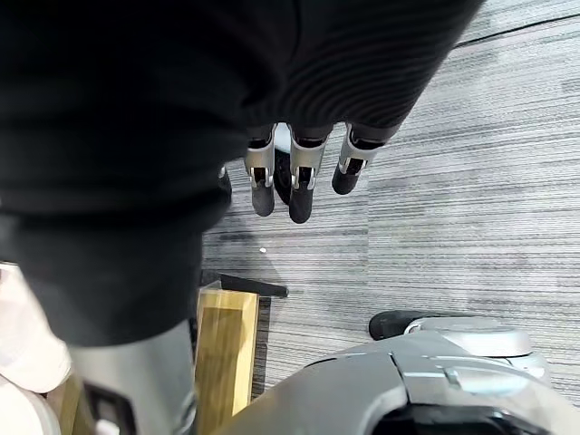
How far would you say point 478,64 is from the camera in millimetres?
570

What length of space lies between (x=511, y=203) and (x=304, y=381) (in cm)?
57.8

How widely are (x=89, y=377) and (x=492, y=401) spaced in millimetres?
118

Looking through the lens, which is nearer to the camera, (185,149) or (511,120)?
(185,149)

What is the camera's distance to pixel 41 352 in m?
0.191

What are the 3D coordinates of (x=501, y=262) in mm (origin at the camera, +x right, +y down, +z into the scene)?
(384, 58, 476)

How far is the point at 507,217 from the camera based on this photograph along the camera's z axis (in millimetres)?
488

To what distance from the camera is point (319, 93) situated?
6.5cm

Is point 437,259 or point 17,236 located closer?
point 17,236

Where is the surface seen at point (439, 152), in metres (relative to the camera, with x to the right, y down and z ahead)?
(0.323, -0.158, 0.561)

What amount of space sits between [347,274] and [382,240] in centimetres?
10.1

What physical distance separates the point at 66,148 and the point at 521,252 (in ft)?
2.031

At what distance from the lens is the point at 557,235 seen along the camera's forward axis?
0.453 m

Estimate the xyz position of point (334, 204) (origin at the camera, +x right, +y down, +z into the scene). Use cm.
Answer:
(12.0, -5.7, 62.3)

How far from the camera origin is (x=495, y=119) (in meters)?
0.534

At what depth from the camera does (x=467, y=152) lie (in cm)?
54.0

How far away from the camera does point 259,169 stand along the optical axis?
14.5 centimetres

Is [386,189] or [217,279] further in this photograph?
[386,189]

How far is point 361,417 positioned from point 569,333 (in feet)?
1.848

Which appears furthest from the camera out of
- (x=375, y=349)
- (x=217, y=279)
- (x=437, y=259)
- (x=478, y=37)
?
(x=478, y=37)

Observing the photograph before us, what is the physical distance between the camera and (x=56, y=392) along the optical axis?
0.650ft

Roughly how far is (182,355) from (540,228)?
2.031 feet

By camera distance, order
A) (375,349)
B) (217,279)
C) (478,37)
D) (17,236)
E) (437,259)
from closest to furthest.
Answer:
1. (17,236)
2. (375,349)
3. (217,279)
4. (437,259)
5. (478,37)
